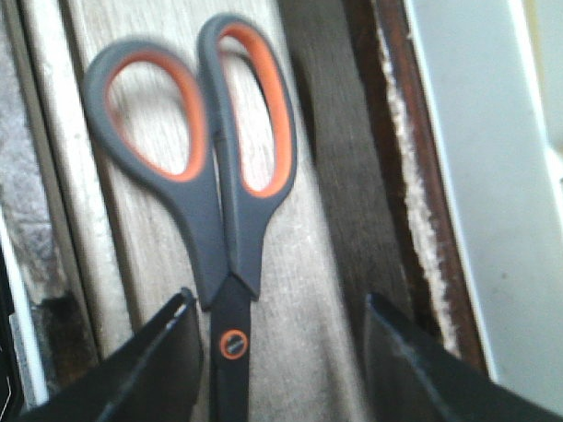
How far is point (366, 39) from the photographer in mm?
117

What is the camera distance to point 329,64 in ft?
0.488

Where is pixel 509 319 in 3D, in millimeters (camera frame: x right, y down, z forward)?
(52, 25, 105)

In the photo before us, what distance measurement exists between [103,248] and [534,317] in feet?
0.348

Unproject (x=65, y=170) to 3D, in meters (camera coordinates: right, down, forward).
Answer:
(-0.056, -0.010, 0.119)

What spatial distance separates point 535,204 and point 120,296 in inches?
4.06

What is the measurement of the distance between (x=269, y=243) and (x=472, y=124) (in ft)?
0.309

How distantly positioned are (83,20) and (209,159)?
6.5 centimetres

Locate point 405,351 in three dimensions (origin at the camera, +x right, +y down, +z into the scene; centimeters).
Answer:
(2.4, 2.7, 8.6)

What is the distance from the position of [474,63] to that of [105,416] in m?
0.097

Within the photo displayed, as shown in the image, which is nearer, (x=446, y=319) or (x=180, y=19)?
(x=446, y=319)

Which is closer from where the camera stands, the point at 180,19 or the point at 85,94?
the point at 85,94

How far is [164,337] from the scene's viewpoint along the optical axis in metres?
0.091

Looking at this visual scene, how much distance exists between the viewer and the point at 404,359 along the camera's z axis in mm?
88

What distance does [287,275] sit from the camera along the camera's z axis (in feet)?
0.581

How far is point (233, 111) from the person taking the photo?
0.559 ft

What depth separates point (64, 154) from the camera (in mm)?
119

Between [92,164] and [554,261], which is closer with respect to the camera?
[554,261]

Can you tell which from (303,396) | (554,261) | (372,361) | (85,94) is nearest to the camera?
(554,261)

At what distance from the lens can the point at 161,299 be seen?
0.153 m

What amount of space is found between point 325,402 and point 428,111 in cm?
11.7

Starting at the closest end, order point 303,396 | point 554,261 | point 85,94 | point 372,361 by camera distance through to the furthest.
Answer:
point 554,261
point 372,361
point 85,94
point 303,396

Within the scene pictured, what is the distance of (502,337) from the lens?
10.8 centimetres
